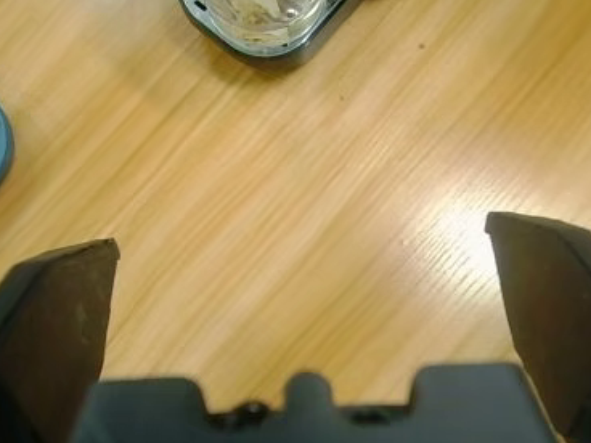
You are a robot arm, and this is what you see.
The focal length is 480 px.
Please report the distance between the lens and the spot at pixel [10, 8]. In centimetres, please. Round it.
Looks like 30 cm.
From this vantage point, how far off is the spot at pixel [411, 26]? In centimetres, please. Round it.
Maybe 29 cm.
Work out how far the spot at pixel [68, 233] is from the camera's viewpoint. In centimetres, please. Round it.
27 cm, roughly.
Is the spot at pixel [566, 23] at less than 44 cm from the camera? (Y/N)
Y
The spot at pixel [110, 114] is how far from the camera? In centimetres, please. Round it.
The camera is 28 cm from the spot at pixel [110, 114].
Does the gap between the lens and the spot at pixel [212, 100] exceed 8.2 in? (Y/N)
Y
